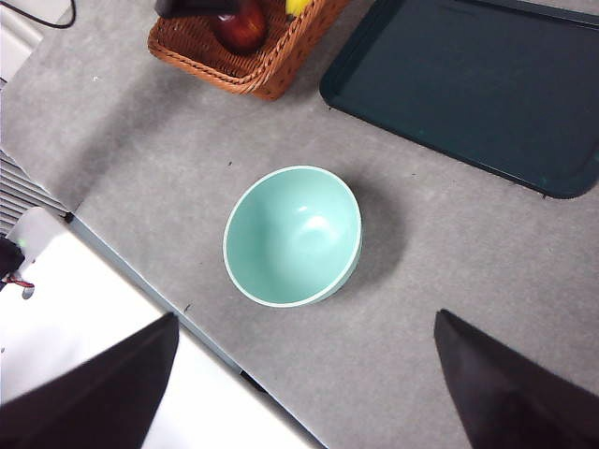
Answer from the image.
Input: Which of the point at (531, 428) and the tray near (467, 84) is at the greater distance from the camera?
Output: The tray near (467, 84) is farther.
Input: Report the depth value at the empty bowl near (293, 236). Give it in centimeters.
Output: Somewhere near 39.5 centimeters.
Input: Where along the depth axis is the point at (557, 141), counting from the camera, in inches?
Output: Roughly 13.2 inches from the viewpoint.
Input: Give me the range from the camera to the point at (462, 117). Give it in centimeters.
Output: It's about 37.3 centimeters away.
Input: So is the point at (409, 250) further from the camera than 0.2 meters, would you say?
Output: yes
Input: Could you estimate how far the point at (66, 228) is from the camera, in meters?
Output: That's 0.518 meters.
